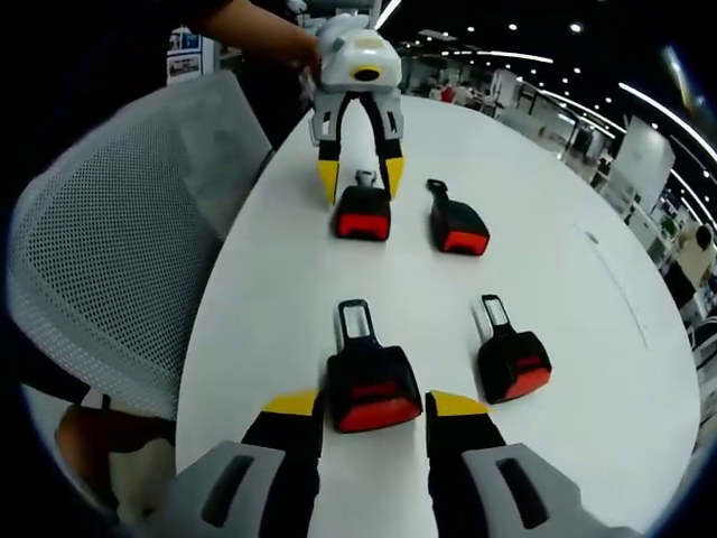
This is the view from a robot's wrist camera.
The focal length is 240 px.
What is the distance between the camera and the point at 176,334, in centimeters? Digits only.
15.7
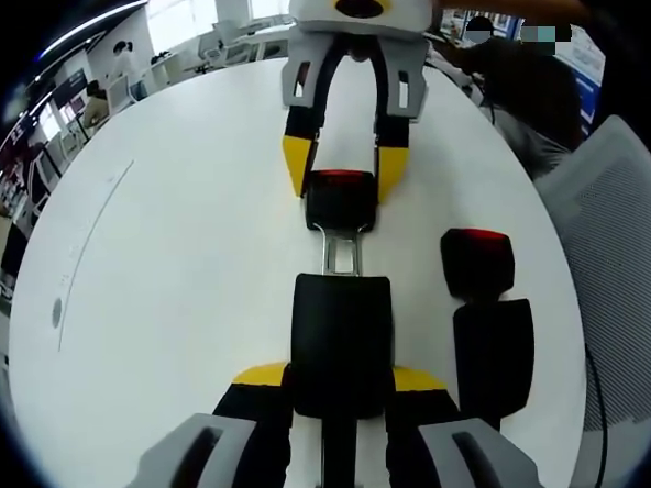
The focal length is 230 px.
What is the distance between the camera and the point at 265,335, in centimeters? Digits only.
13.5
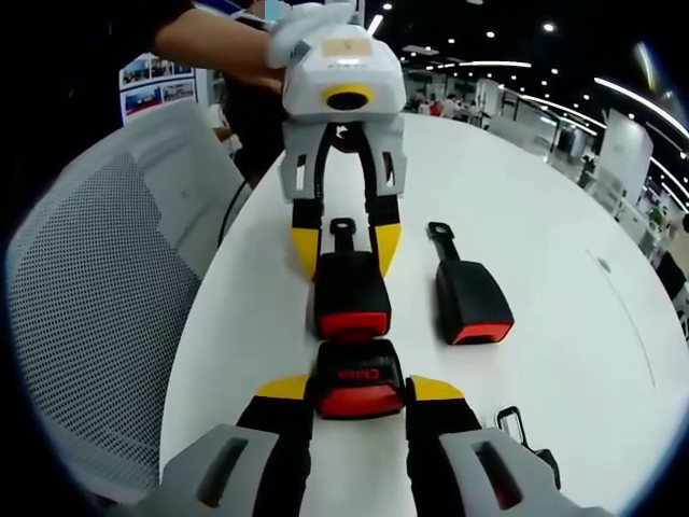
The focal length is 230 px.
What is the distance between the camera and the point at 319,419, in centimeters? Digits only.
12.1
